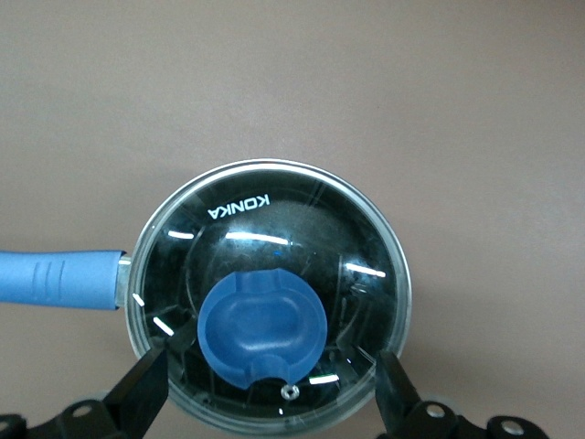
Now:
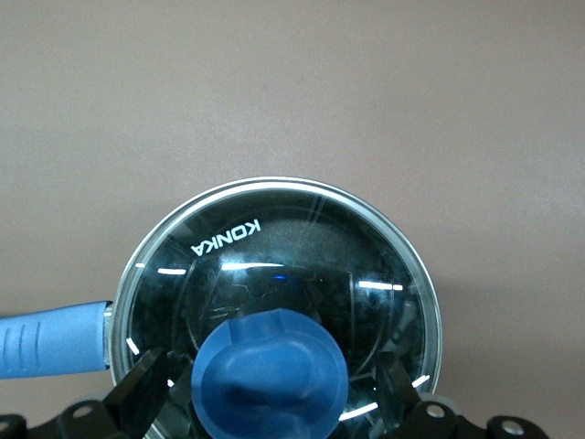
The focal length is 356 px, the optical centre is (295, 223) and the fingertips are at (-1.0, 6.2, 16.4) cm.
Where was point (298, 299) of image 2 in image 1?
[290, 266]
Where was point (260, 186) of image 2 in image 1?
[272, 166]
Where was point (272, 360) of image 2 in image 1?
[267, 310]
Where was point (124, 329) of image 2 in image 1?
[140, 274]
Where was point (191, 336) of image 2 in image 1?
[190, 297]
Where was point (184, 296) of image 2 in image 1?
[192, 252]
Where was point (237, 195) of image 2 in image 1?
[253, 171]
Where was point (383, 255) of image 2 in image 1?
[369, 241]
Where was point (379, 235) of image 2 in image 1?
[369, 223]
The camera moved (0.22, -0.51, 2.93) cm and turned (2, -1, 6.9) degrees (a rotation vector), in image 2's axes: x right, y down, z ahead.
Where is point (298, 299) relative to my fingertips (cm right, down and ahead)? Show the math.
In image 1: (290, 266)
Lens distortion: small
Without the rotation = (290, 266) rotated by (-2, 1, -6.9) degrees = (302, 279)
Disparity in y = 279 - 299 = -20 px
Pixels from centre = 279 - 223 = 56 px
Depth = (focal length × move down - pixels from centre × move ahead) / disparity = (356 × (-0.51) - 56 × 2.93) / (-20) = (-181.56 - 164.08) / (-20) = -345.64 / (-20) = 17.3 cm
Right of the camera = (x - centre x) × depth / focal length = (298 - 295) × 17.3 / 356 = 0.1 cm
Down from the camera = (y - centre y) × depth / focal length = (299 - 223) × 17.3 / 356 = 3.7 cm
Offset = (right, down, depth) - fingertips = (0.1, 3.7, 17.3) - (-1.0, 6.2, 16.4) = (1.1, -2.5, 0.9) cm
If I closed now, would that point be between the fingertips? no
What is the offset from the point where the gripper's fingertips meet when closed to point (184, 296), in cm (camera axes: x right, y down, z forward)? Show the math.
In image 1: (192, 252)
Lens distortion: small
Without the rotation = (192, 252) rotated by (-2, 1, -6.9) degrees = (203, 276)
Disparity in y = 276 - 296 = -20 px
Pixels from centre = 276 - 223 = 53 px
Depth = (focal length × move down - pixels from centre × move ahead) / disparity = (356 × (-0.51) - 53 × 2.93) / (-20) = (-181.56 - 155.29) / (-20) = -336.85 / (-20) = 16.8 cm
Right of the camera = (x - centre x) × depth / focal length = (184 - 295) × 16.8 / 356 = -5.2 cm
Down from the camera = (y - centre y) × depth / focal length = (296 - 223) × 16.8 / 356 = 3.4 cm
Offset = (right, down, depth) - fingertips = (-5.2, 3.4, 16.8) - (-1.0, 6.2, 16.4) = (-4.2, -2.8, 0.4) cm
If I closed now, would that point be between the fingertips? no
